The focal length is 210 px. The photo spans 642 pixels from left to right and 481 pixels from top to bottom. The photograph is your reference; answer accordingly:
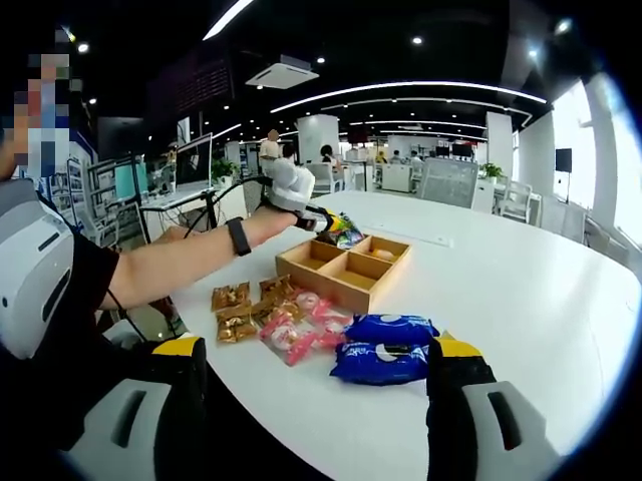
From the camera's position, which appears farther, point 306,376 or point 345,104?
point 345,104

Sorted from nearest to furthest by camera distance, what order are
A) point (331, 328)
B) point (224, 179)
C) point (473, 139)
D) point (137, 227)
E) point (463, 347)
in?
point (463, 347) < point (331, 328) < point (224, 179) < point (137, 227) < point (473, 139)

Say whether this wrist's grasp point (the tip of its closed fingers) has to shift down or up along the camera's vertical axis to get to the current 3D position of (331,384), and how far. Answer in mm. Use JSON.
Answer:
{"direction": "down", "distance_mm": 102}

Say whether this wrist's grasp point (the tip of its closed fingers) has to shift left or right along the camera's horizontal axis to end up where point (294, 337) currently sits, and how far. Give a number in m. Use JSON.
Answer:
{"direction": "left", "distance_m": 0.039}

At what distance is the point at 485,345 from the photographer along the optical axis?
0.665ft

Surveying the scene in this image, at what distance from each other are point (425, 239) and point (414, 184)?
5.28m

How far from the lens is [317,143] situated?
504.8cm

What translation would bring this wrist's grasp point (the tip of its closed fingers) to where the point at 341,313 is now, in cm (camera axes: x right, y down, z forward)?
(2.7, 5.0, 18.4)

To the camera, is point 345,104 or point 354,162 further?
point 345,104

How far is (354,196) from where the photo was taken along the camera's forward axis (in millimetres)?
1131

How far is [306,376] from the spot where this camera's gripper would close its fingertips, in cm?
13.1

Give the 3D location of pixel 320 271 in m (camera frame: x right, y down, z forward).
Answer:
(0.007, 0.045, 0.355)

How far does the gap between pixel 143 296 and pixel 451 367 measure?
38.7 centimetres

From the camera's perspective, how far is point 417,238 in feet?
1.83

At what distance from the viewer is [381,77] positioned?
2997 mm

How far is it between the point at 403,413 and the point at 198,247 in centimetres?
36.6

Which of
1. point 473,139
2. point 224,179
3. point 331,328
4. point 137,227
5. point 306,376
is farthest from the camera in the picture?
point 473,139

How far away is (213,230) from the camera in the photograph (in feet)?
1.09

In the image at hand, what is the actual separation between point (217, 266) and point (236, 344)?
140 millimetres

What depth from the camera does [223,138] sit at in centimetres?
522.6

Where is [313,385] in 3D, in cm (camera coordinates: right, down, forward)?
(-0.4, 15.8, 19.9)

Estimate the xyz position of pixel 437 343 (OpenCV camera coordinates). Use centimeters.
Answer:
(6.3, 5.1, 8.7)

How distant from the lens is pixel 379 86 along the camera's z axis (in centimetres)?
317.0

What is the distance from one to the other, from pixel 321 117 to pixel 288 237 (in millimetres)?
5317

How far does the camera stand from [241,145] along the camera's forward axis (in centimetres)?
522.8

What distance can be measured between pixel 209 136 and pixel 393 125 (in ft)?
19.78

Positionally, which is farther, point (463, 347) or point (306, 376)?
point (306, 376)
